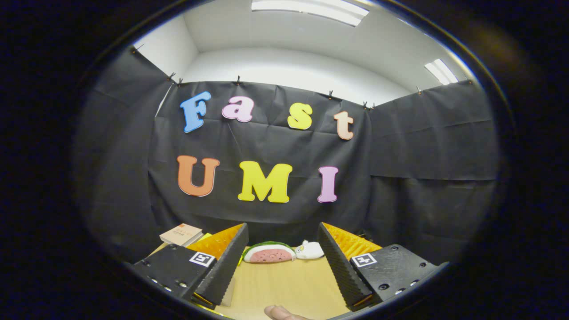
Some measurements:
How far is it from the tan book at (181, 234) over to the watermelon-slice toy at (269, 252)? Around 21 in
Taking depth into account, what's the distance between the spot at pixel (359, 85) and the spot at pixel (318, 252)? Around 77 in
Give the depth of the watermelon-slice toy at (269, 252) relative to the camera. Around 24 in
